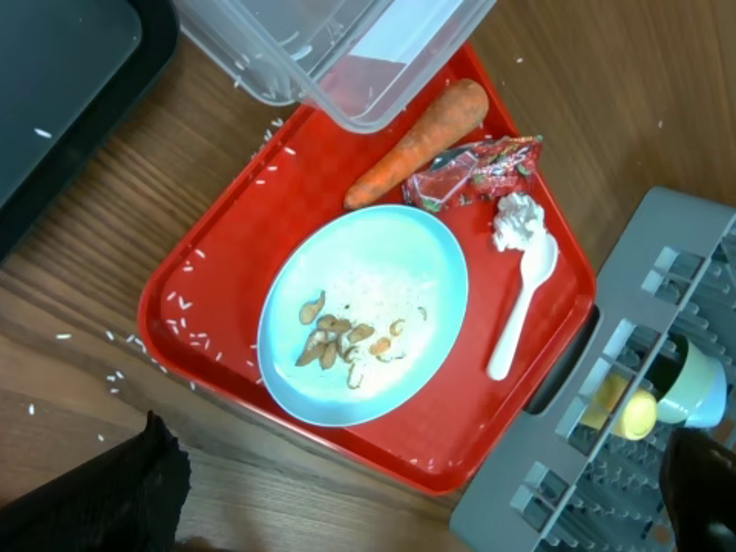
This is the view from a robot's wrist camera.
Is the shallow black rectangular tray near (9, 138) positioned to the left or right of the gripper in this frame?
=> left
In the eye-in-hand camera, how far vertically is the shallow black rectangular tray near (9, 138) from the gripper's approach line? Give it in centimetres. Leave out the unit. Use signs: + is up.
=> +2.8
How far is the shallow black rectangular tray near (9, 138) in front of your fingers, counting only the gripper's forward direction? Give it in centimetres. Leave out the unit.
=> 17.0
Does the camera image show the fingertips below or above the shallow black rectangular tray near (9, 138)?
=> below
